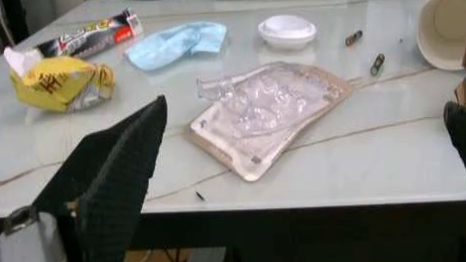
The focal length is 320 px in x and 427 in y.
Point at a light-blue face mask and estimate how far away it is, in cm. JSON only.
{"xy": [165, 47], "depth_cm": 48.6}
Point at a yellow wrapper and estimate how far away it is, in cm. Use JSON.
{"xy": [62, 83], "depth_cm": 35.3}
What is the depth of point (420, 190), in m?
0.268
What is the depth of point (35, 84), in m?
0.344
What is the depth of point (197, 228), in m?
0.263
